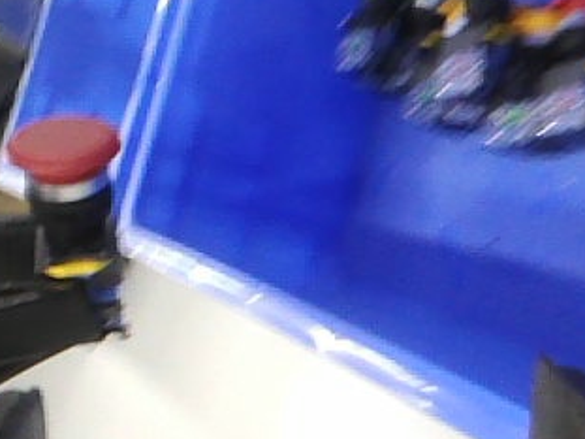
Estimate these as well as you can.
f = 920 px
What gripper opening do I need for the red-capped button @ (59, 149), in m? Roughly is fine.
0.04 meters
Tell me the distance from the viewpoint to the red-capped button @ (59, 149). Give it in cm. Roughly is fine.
31 centimeters
